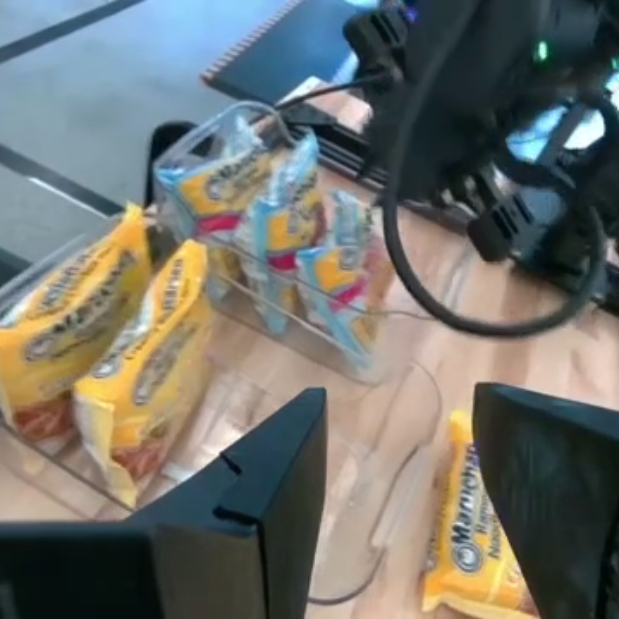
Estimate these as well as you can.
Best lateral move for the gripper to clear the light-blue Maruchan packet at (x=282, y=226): right.
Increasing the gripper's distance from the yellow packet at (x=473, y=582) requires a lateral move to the left.
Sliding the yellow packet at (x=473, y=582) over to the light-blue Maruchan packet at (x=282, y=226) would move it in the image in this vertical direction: up.
